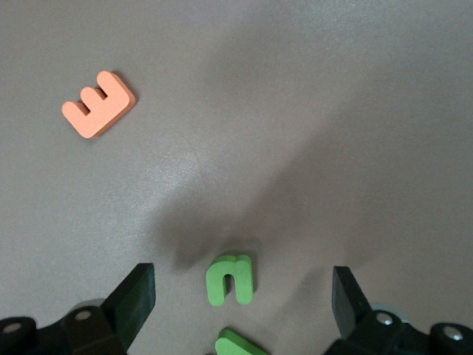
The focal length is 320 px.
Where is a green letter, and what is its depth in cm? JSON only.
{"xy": [238, 267], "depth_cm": 16.1}
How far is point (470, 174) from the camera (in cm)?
16.3
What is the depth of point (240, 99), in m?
0.160
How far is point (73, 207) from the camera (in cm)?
16.6
